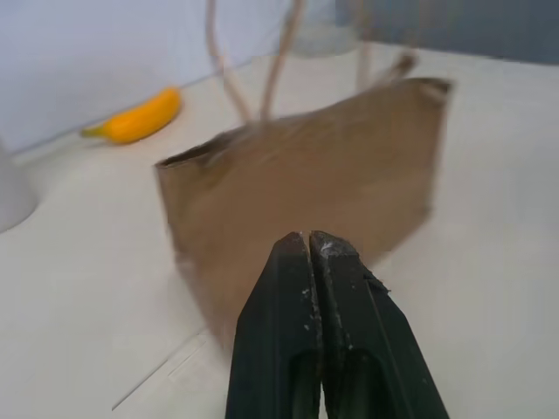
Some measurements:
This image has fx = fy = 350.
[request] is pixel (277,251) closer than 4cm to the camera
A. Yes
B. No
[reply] B.
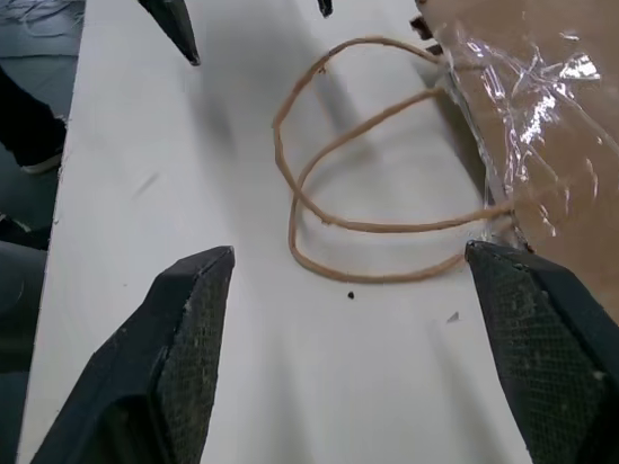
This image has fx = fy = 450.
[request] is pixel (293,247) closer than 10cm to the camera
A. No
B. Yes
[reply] A.
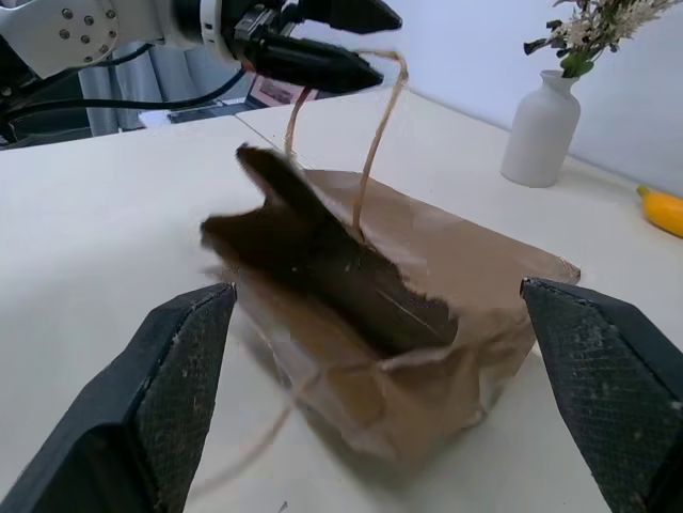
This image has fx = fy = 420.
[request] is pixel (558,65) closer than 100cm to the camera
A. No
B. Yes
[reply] B.
